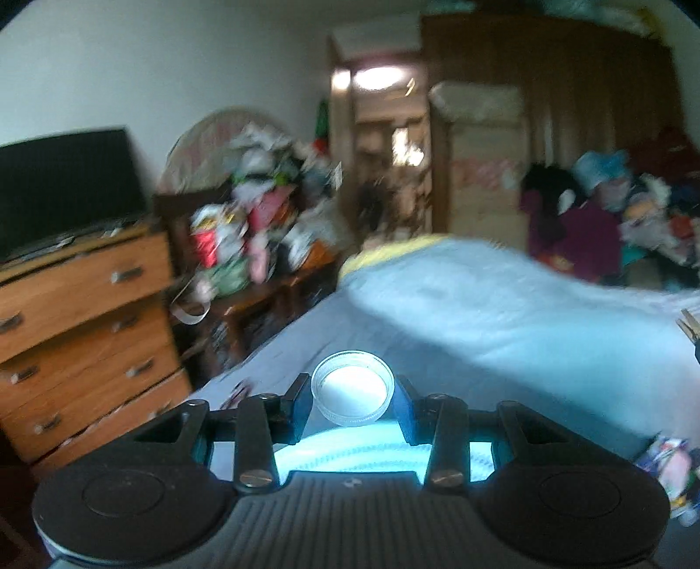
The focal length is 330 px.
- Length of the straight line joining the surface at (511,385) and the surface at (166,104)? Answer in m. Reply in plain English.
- About 1.78 m apart.
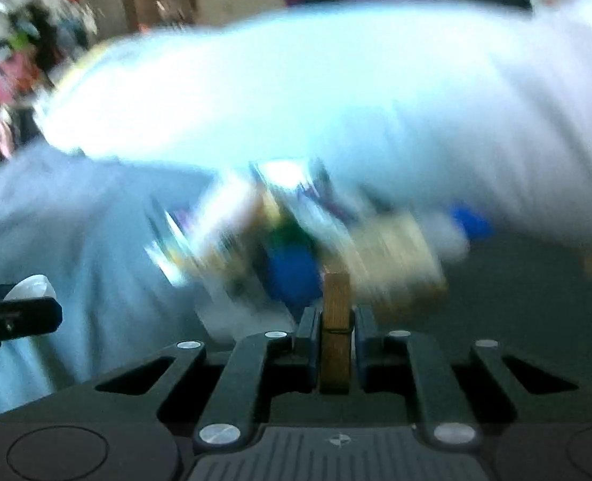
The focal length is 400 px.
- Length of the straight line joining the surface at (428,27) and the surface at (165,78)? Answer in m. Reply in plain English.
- About 0.39 m apart.
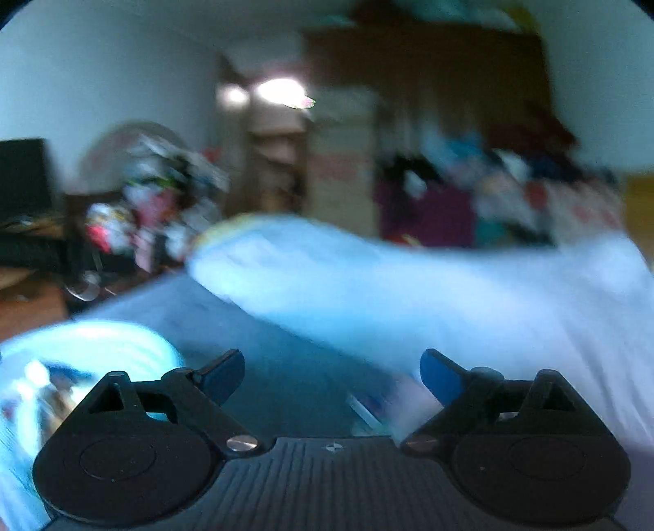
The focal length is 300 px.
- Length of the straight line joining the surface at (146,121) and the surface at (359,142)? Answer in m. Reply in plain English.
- About 1.49 m apart.
